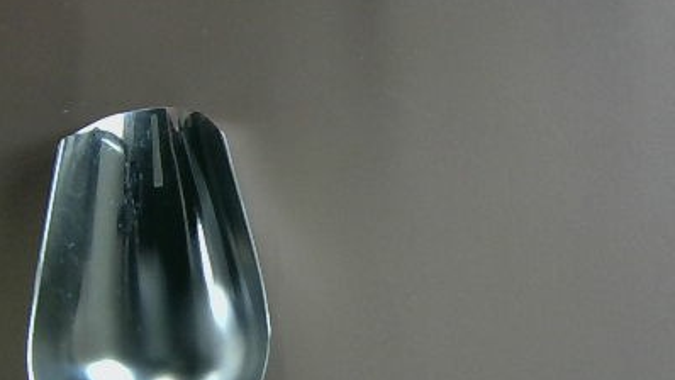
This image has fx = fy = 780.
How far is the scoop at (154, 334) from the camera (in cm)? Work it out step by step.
Real size ≈ 10.2 cm
Edge pixels: (29, 318), (271, 349)
Apparent size = √((271 − 29)² + (349 − 318)²) = 244 px
Distance = focal length × real size / apparent size = 780 × 10.2 / 244 = 32.6 cm
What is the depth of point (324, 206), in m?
0.367
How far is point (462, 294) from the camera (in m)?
0.373
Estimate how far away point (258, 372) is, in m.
0.334
